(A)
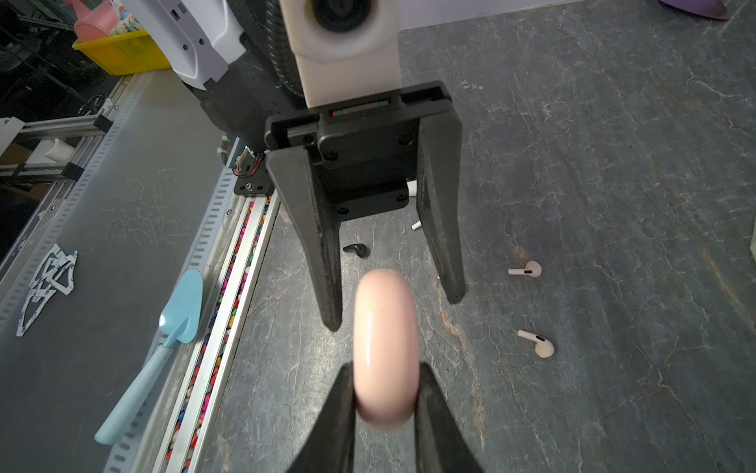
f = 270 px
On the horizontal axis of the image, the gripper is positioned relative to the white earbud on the left.
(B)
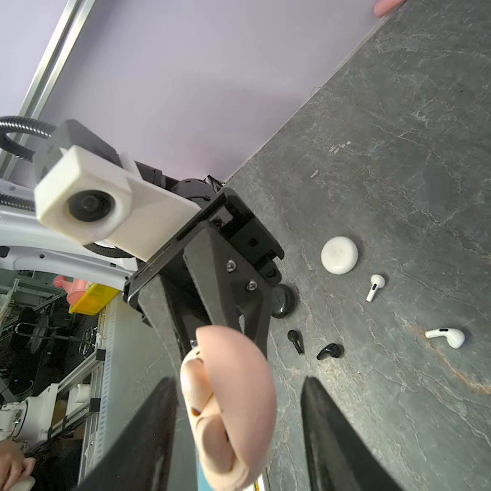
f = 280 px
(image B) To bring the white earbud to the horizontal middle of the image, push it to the left.
